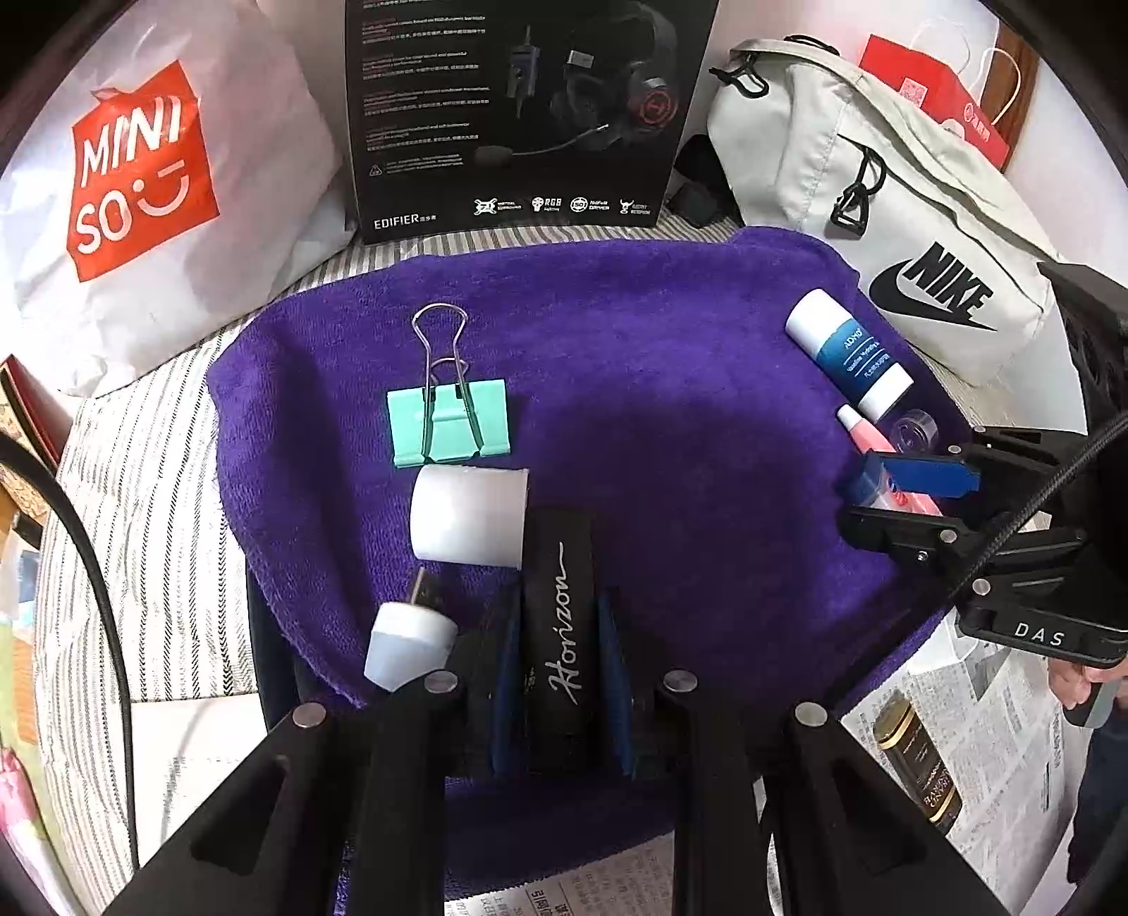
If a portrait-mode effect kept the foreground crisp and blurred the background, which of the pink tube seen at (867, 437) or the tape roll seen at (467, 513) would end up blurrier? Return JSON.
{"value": "the pink tube"}
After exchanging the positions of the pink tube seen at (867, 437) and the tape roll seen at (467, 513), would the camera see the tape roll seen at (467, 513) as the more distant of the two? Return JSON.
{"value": "yes"}
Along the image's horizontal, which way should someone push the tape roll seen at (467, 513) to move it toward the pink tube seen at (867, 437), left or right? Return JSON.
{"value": "right"}
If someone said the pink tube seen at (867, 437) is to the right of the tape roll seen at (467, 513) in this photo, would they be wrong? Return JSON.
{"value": "no"}
